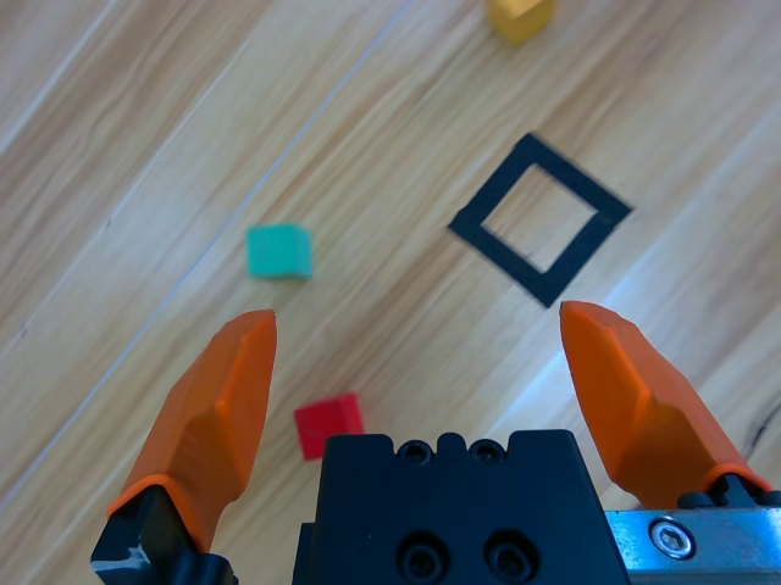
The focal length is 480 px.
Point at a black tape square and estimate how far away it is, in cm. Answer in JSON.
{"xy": [546, 285], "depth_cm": 37.5}
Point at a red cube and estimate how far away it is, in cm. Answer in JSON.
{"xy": [332, 417], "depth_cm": 35.7}
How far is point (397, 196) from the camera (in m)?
0.402
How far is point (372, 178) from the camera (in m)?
0.407
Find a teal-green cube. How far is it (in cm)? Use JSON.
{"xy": [277, 249], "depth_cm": 37.6}
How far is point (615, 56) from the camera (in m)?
0.377
